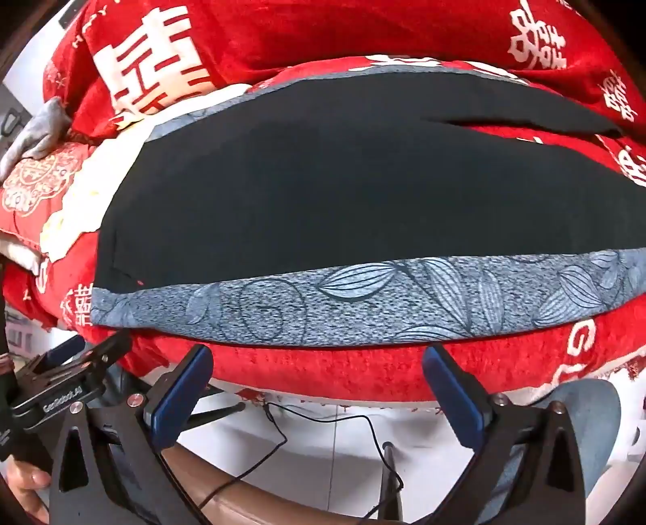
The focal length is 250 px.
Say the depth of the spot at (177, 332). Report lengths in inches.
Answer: about 7.8 in
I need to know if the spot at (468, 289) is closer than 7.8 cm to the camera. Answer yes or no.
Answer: no
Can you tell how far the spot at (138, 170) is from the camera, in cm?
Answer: about 28.3 cm
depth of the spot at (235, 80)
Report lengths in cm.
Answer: about 38.5 cm
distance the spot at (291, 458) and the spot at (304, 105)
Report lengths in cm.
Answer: about 73.6 cm
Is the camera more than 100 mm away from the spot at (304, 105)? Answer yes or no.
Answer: yes
